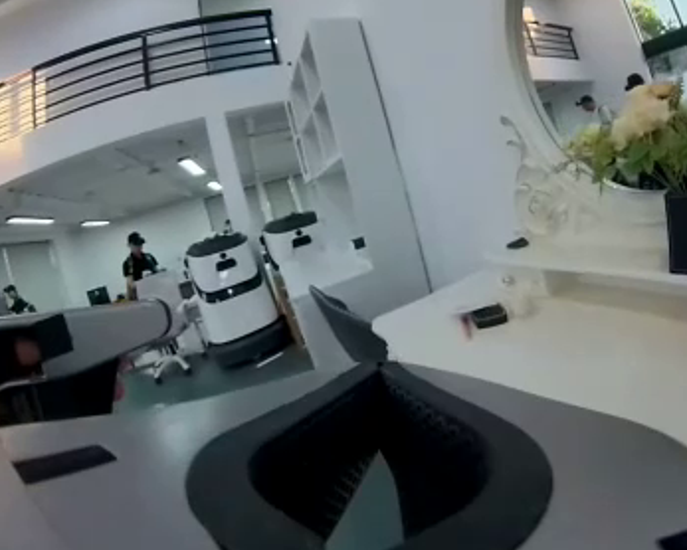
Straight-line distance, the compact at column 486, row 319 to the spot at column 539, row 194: 31.3 centimetres.
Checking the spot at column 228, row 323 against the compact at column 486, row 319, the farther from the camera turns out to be the spot at column 228, row 323.
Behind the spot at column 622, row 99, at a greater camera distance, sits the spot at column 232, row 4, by 275.0 centimetres.
